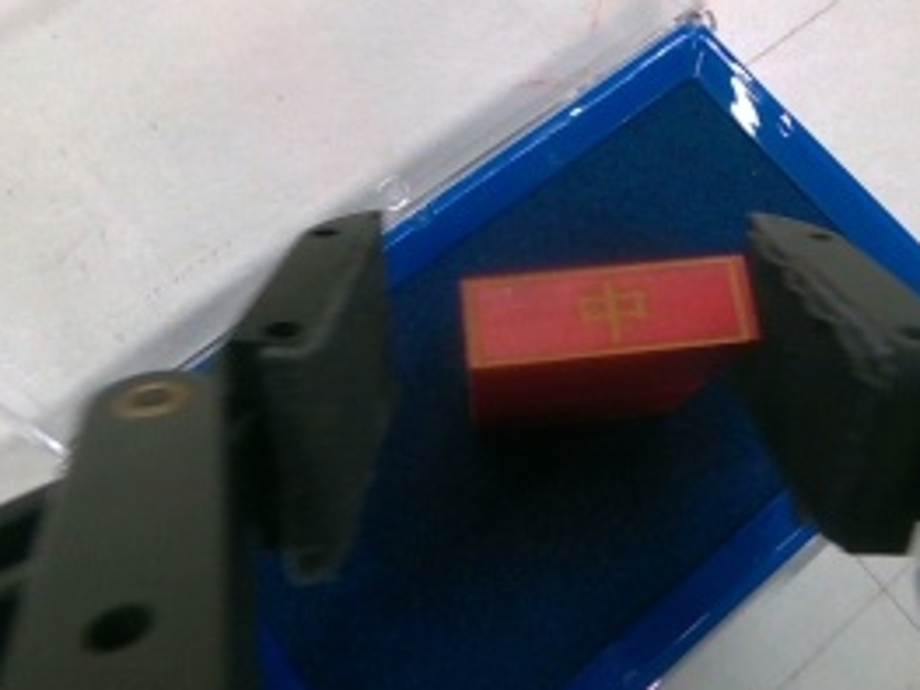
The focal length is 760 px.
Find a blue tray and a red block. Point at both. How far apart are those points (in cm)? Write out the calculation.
Blue tray: at (564, 551), depth ≈ 11.8 cm
Red block: at (596, 341), depth ≈ 8.5 cm
Difference in the image plane ≈ 3.2 cm
Depth difference = 11.8 - 8.5 = 3.3 cm
Total distance = sqrt(difference in the image plane^2 + depth difference^2) = sqrt(3.2^2 + 3.3^2) = 4.6 cm
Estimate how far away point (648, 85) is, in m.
0.139
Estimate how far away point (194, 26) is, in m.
0.159
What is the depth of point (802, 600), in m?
0.130
